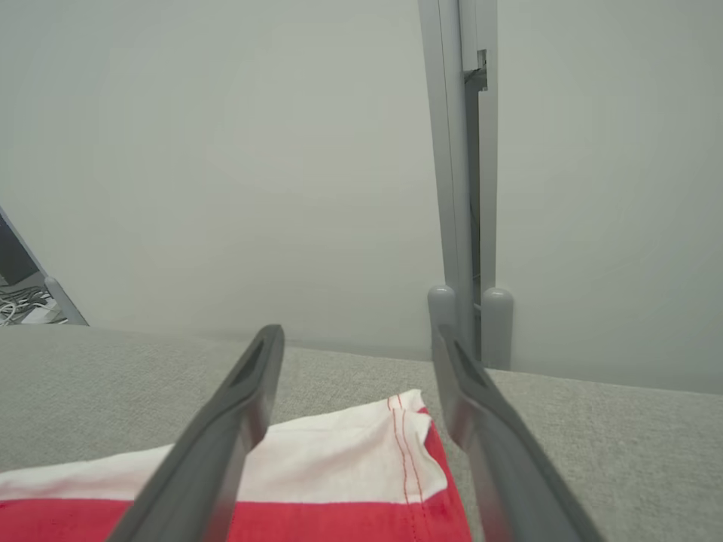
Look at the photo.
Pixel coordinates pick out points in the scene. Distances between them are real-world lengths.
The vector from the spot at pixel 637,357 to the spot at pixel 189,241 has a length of 70.4 cm.
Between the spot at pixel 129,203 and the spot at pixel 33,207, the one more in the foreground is the spot at pixel 129,203.
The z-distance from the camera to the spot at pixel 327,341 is 65.7 cm.
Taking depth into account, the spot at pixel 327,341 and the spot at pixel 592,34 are 53.0 cm apart.
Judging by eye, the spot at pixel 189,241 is 66.2 cm from the camera.
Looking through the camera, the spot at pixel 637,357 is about 46.6 cm away.
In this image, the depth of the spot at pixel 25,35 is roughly 55.8 cm.
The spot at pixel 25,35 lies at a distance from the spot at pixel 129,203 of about 28.1 cm.
